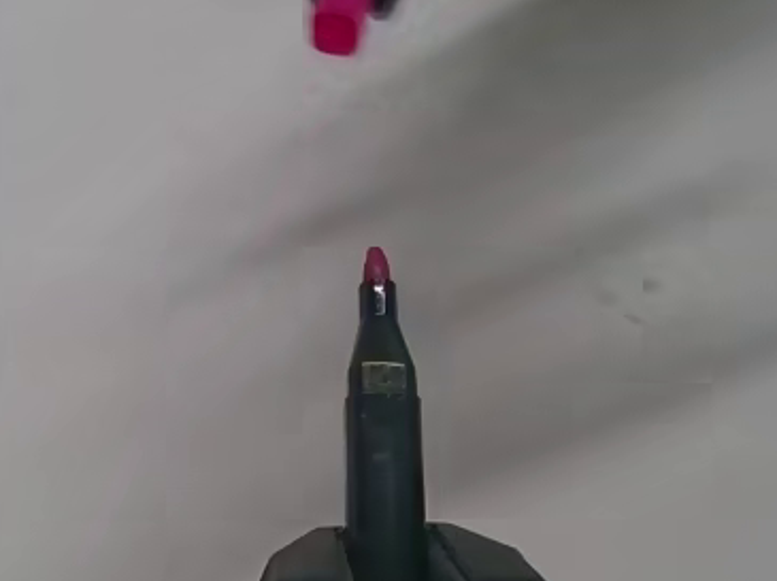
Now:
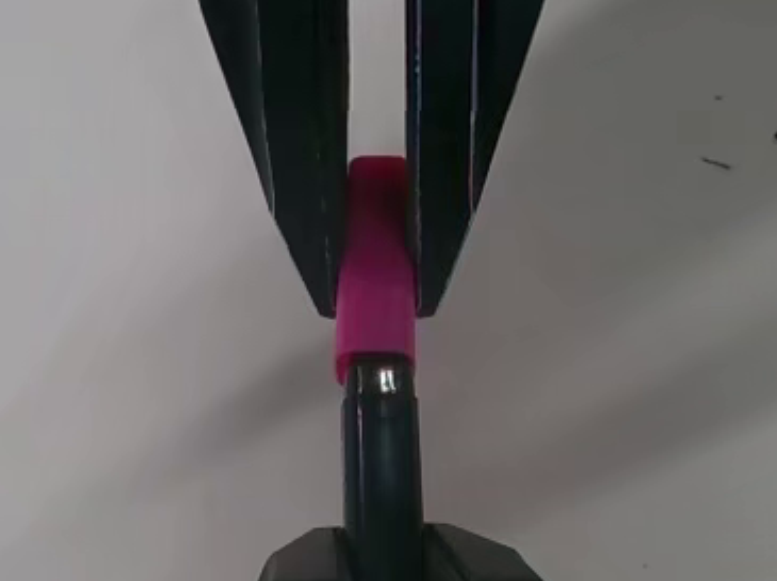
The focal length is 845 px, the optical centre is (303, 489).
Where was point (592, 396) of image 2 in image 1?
[531, 441]
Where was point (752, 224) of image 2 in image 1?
[661, 328]
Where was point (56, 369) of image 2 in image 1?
[85, 385]
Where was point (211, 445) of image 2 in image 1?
[217, 457]
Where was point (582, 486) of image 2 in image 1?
[515, 506]
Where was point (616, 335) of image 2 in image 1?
[553, 397]
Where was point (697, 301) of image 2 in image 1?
[616, 378]
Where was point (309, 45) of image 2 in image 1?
moved
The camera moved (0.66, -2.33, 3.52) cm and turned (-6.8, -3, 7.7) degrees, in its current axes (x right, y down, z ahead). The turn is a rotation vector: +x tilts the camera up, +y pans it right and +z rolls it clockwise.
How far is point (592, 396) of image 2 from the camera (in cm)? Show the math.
In image 1: (531, 441)
Lens distortion: small
Without the rotation = (531, 441) rotated by (6.8, 3, -7.7) degrees = (568, 304)
Shift in y = 304 - 396 = -92 px
Pixels from centre = 304 - 489 = -185 px
Depth = (focal length * move down - pixels from centre * move ahead) / shift = (845 * (-2.33) - (-185) * 3.52) / (-92) = (-1968.85 - (-651.2)) / (-92) = -1317.65 / (-92) = 14.3 cm
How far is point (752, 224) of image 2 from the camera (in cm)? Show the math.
In image 1: (661, 328)
Lens distortion: small
Without the rotation = (661, 328) rotated by (6.8, 3, -7.7) degrees = (694, 163)
Shift in y = 163 - 224 = -61 px
Pixels from centre = 163 - 489 = -326 px
Depth = (focal length * move down - pixels from centre * move ahead) / shift = (845 * (-2.33) - (-326) * 3.52) / (-61) = (-1968.85 - (-1147.52)) / (-61) = -821.33 / (-61) = 13.5 cm
